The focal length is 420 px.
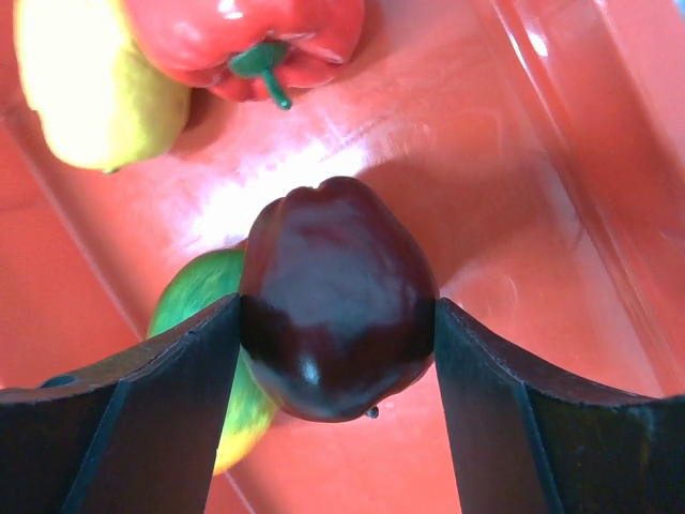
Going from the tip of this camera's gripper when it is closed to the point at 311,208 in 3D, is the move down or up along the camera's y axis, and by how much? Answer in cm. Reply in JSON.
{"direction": "up", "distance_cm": 3.4}

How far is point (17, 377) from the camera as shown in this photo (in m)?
0.20

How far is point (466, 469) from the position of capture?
0.09 metres

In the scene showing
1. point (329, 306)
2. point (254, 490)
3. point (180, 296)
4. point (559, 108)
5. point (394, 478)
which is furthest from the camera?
point (254, 490)

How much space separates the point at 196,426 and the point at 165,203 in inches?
6.40

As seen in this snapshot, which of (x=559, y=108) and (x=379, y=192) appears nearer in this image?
(x=559, y=108)

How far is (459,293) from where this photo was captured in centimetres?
19.4

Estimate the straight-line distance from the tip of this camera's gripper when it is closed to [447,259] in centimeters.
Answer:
6.7

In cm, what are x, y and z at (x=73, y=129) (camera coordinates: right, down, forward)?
(-11.2, -5.1, 16.8)

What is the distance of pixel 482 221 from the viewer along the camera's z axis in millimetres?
182

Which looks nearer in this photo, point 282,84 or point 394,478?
point 282,84

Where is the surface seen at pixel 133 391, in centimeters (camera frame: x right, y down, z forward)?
(-3.6, 2.3, 6.9)

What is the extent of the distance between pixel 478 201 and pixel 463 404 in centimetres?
11.1

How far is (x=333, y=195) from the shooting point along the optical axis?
0.14 m

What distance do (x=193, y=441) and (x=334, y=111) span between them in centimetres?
14.4

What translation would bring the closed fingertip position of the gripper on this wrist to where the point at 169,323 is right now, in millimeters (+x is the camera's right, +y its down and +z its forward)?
(-73, 11, 32)

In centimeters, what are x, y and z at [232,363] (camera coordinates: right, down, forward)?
(-3.4, 3.1, 12.0)

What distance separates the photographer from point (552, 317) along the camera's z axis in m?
0.18

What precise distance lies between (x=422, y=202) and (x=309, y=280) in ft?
0.26

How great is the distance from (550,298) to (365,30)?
0.14 m

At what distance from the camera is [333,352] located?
128 millimetres

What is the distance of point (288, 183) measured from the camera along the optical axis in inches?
8.01

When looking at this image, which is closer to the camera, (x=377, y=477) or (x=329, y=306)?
(x=329, y=306)

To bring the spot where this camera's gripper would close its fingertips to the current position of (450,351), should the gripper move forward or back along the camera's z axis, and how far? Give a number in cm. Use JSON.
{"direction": "back", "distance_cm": 4.9}

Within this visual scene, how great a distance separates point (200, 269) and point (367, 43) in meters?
0.12

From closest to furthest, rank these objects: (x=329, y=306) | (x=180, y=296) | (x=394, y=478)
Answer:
(x=329, y=306) → (x=180, y=296) → (x=394, y=478)

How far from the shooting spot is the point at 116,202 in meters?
0.24
